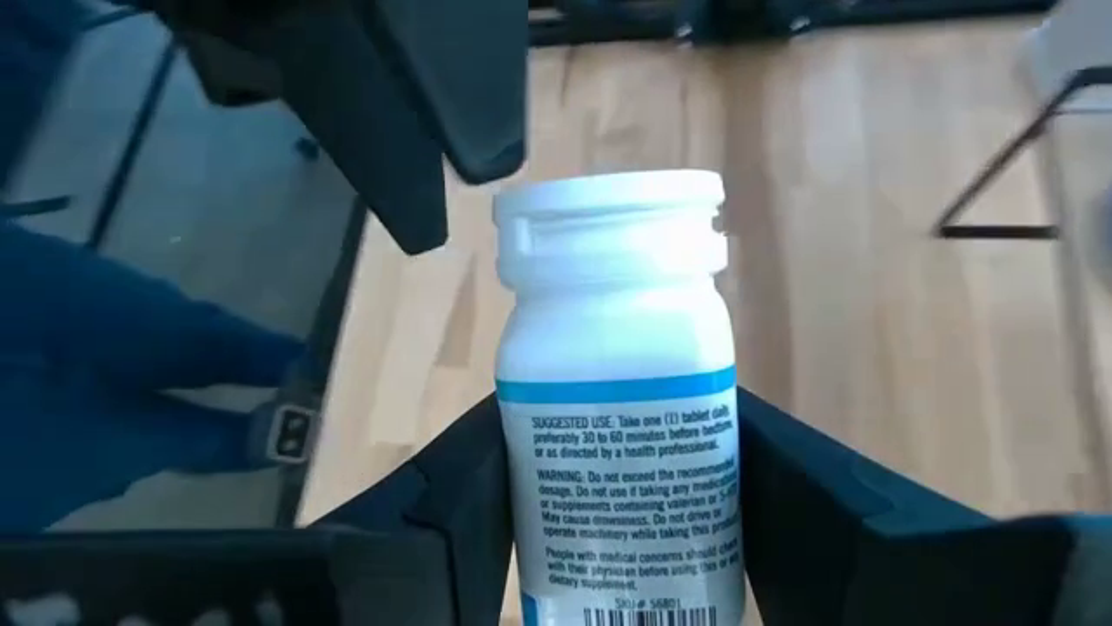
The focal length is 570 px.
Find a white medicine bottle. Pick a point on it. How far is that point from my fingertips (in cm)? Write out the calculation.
Where the fingertips would meet: pixel (621, 411), depth: about 10.9 cm
White medicine bottle: pixel (612, 348), depth: about 7.9 cm
Forward = object depth - fingertip depth = 7.9 - 10.9 = -3.0 cm
Right of the fingertips: about -0.4 cm
Down from the fingertips: about -1.4 cm
Straight-line distance = sqrt(forward^2 + right^2 + down^2) = sqrt((-3.0)^2 + (-0.4)^2 + (-1.4)^2) = 3.3 cm
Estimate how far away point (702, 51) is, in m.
0.553
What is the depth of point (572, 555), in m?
0.081
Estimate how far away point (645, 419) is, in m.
0.078
